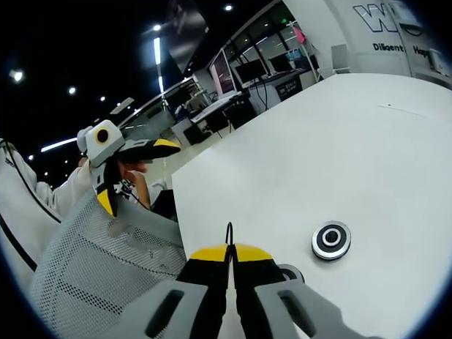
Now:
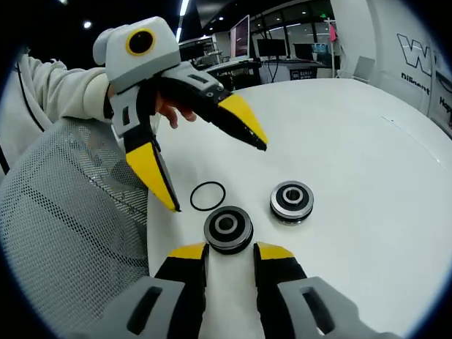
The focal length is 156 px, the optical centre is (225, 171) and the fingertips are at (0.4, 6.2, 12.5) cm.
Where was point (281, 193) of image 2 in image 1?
[320, 237]
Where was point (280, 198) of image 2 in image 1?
[320, 242]
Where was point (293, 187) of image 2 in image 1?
[331, 229]
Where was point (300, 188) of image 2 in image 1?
[337, 227]
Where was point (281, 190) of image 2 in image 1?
[320, 234]
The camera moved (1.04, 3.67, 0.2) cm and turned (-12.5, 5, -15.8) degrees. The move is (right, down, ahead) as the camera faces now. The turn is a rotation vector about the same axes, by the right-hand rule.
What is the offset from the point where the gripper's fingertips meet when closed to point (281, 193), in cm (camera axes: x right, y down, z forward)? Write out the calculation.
Same point in image 1: (320, 237)
Lens distortion: too large to triangulate
Depth by eye ≈ 13.7 cm
Right of the camera ≈ 5.2 cm
Down from the camera ≈ 2.0 cm
From the fingertips = (right, down, depth) − fingertips = (5.2, 2.0, 13.7) − (0.4, 6.2, 12.5) = (4.8, -4.2, 1.2) cm
Would the fingertips close on that exact spot? no
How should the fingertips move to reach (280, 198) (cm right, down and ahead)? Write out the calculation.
Same point in image 1: (320, 242)
Lens distortion: too large to triangulate
Depth by eye ≈ 13.4 cm
Right of the camera ≈ 5.0 cm
Down from the camera ≈ 2.4 cm
From the fingertips = (right, down, depth) − fingertips = (5.0, 2.4, 13.4) − (0.4, 6.2, 12.5) = (4.6, -3.8, 0.9) cm
Would the fingertips close on that exact spot? no
